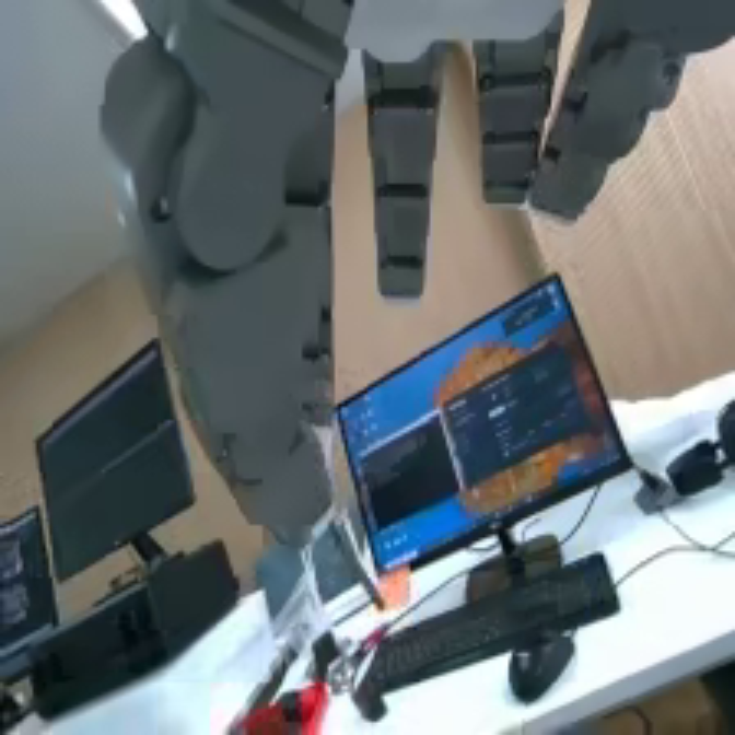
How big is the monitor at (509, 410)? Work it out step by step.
Actual span ~ 53.2 cm
Edge pixels: (356, 484), (593, 371)
Apparent span = sqrt((593 - 356)**2 + (484 - 371)**2) = 263 px
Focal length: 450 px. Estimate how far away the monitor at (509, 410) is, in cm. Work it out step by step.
Depth = focal length * actual span / apparent span = 450 * 53.2 / 263 = 91.0 cm
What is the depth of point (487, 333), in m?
0.965
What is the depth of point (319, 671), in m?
0.933
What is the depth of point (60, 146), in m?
2.426
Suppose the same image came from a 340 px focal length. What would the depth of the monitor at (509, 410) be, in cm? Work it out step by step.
Depth = focal length * actual span / apparent span = 340 * 53.2 / 263 = 68.8 cm
